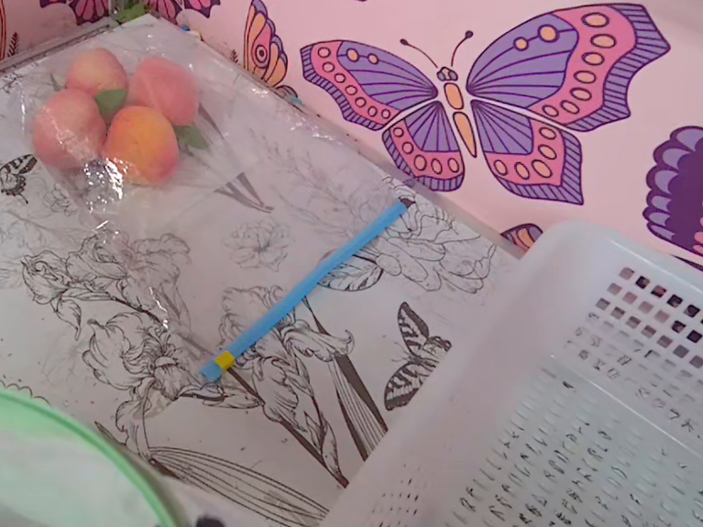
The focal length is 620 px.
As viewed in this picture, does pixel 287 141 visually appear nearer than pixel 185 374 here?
No

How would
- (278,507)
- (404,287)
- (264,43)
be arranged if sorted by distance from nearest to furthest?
(278,507)
(404,287)
(264,43)

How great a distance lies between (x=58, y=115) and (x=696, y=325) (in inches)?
19.99

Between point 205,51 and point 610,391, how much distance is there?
51.9 centimetres

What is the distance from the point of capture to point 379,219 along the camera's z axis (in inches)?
23.81

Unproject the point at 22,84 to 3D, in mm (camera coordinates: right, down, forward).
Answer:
(-363, -185, 611)

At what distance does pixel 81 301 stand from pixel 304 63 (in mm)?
371

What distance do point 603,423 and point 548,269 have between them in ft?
0.391

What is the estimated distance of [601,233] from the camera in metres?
0.500

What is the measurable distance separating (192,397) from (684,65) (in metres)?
0.414

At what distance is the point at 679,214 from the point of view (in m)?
0.565

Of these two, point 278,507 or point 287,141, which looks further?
point 287,141

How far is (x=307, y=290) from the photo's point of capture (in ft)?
1.745

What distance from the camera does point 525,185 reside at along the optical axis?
625 mm

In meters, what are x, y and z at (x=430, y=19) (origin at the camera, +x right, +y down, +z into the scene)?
(0.066, -0.210, 0.591)

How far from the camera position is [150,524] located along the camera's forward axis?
0.316ft

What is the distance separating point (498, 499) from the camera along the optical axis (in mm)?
463

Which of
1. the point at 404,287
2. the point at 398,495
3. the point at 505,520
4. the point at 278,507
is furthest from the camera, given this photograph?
the point at 404,287

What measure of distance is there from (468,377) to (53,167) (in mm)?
406

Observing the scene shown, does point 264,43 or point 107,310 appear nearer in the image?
point 107,310

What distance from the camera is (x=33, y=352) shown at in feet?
1.413

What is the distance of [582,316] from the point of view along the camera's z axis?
0.524m

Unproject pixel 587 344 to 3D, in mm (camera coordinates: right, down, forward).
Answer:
(165, 53, 531)
